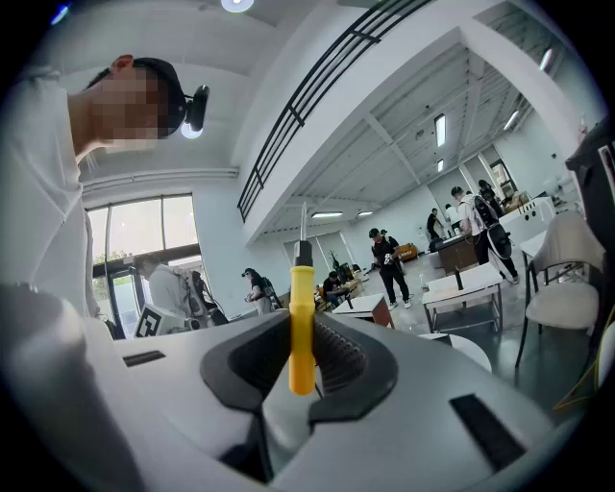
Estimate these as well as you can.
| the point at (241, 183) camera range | 4.05 m |
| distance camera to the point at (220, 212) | 3.90 m |
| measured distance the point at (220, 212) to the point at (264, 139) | 2.43 m |
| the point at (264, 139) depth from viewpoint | 2.71 m |
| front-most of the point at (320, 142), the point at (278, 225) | The point at (320, 142) |
